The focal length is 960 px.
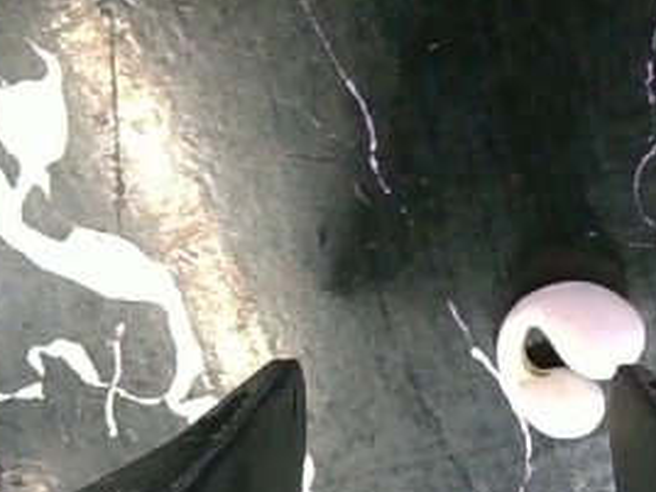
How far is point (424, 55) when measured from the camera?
0.15 m

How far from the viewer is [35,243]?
0.17 m

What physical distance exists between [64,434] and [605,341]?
101 millimetres

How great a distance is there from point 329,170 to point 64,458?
7.8cm

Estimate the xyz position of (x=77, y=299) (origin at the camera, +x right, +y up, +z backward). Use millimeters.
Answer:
(-43, -9, -174)

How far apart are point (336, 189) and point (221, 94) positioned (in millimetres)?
24

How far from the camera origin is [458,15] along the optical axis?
5.76 inches

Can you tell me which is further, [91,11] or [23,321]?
[23,321]

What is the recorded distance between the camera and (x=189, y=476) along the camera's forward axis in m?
0.10

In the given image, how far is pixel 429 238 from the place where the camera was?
0.530 ft

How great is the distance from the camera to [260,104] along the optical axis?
0.16 meters

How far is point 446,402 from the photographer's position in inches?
6.84

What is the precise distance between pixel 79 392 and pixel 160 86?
0.199ft

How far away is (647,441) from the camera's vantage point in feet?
0.38

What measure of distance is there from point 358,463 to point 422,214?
0.171ft

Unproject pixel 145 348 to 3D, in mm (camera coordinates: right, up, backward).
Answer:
(-32, -18, -177)

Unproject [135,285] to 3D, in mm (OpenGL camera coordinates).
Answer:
(-33, -7, -172)

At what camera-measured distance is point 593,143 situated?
0.496 ft

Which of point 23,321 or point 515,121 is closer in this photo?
point 515,121

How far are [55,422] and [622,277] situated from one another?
107 millimetres
